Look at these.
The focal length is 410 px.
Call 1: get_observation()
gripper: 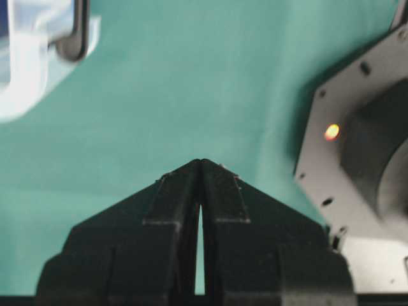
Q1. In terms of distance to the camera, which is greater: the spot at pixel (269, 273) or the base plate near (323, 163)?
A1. base plate near (323, 163)

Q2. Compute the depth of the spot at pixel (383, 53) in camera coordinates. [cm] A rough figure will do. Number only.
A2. 34

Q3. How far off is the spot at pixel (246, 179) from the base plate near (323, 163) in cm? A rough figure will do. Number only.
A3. 8

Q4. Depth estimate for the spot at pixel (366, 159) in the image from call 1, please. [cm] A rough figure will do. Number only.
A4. 37

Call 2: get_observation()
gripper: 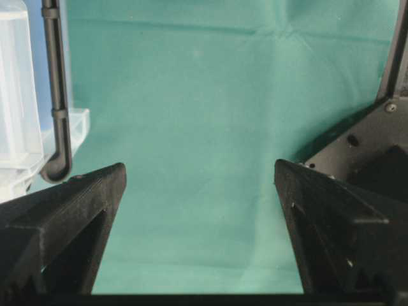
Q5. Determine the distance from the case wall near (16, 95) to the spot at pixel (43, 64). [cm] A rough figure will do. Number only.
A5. 6

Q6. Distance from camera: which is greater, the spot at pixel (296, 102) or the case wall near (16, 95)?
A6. spot at pixel (296, 102)

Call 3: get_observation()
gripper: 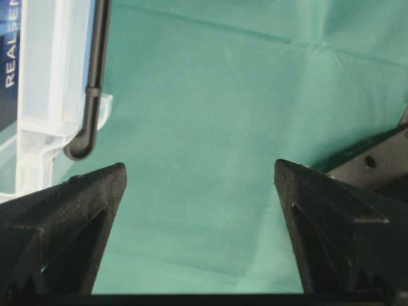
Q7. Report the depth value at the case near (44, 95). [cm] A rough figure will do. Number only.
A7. 19

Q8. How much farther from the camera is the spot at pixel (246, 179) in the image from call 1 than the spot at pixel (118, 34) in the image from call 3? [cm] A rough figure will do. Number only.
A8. 7

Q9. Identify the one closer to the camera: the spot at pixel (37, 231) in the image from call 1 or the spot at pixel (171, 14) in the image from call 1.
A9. spot at pixel (171, 14) in the image from call 1

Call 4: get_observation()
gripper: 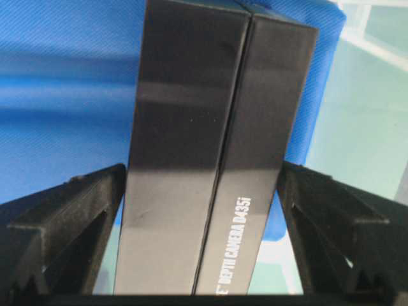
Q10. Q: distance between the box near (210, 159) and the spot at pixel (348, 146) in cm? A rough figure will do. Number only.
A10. 15

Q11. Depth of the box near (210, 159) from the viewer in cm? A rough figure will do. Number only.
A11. 15

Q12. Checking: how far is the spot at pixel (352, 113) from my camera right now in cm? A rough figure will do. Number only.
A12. 26

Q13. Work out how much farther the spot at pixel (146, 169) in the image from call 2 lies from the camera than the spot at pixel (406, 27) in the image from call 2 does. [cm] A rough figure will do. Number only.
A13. 6

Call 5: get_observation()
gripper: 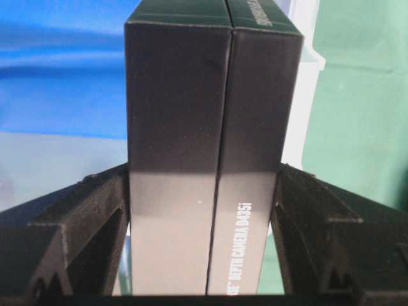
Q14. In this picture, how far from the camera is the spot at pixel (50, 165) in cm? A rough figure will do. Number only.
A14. 43

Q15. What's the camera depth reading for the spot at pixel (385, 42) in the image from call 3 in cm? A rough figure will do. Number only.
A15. 34

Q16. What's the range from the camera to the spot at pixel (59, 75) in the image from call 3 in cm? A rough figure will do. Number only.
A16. 19

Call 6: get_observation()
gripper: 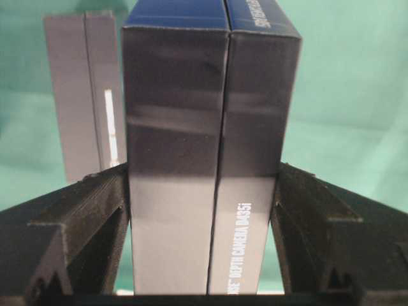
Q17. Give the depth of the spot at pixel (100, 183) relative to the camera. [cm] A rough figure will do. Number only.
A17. 12

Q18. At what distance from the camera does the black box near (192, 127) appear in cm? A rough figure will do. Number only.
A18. 12

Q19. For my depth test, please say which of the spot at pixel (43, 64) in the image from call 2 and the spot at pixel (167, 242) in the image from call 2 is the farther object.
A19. spot at pixel (167, 242) in the image from call 2

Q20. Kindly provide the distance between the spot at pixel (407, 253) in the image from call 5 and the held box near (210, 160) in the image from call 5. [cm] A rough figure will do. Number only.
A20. 6

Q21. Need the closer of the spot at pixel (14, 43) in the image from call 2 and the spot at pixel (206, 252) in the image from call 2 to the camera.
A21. spot at pixel (14, 43) in the image from call 2

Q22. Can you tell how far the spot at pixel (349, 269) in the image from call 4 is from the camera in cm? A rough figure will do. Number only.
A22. 12

